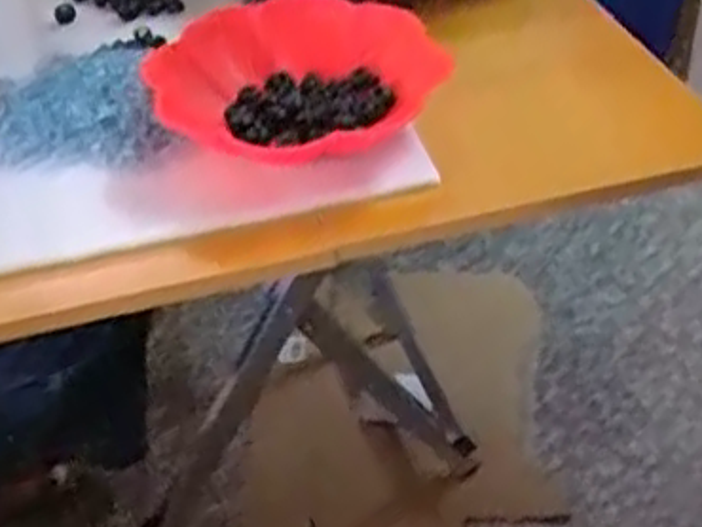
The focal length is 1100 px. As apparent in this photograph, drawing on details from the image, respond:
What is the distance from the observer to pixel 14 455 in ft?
3.360

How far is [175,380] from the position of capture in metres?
1.020

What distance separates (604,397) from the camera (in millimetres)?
1313

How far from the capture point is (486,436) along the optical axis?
124.4 cm

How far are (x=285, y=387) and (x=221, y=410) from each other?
0.273m

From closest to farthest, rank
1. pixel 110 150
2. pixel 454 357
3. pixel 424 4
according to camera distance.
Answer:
1. pixel 110 150
2. pixel 424 4
3. pixel 454 357

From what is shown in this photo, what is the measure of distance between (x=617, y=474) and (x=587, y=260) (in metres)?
0.388

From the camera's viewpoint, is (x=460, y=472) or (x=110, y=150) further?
(x=460, y=472)

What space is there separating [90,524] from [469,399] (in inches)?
18.24

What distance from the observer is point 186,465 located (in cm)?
106.9

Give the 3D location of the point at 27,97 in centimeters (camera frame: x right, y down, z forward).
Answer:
(-25.0, -12.8, 83.8)

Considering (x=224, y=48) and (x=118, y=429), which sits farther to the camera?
(x=118, y=429)

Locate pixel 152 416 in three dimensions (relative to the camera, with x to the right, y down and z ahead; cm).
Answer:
(-18.8, 14.5, 104.1)

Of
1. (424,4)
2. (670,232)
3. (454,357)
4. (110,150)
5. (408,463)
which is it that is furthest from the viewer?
(670,232)

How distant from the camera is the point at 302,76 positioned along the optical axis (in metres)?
0.852

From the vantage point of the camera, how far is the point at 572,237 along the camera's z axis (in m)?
1.548

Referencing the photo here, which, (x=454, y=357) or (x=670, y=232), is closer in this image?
(x=454, y=357)

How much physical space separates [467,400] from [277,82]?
56.7cm

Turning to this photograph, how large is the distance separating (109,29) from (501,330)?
66.7 centimetres

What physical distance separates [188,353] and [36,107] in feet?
0.934

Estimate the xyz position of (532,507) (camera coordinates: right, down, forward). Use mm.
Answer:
(192, 258, 1181)

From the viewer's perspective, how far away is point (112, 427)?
104.4 cm

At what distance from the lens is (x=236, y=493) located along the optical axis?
1.110 metres
